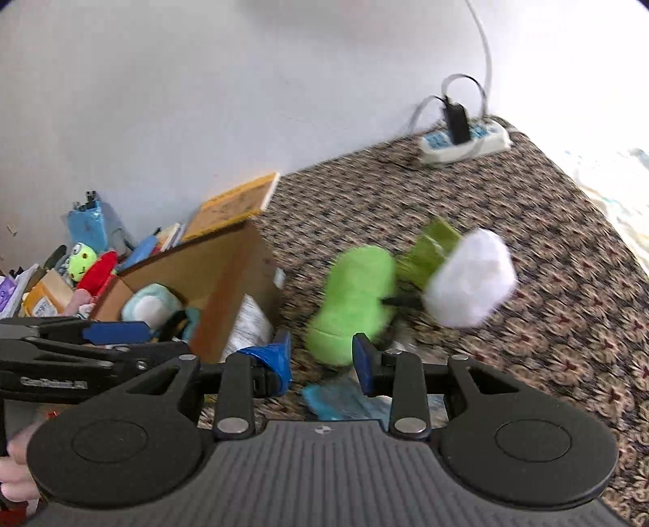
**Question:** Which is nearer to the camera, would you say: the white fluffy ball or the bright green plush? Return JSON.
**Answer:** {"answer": "white fluffy ball"}

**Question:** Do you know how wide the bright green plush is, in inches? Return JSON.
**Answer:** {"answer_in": 2.7}

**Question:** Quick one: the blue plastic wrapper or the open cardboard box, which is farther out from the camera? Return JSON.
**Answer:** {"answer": "open cardboard box"}

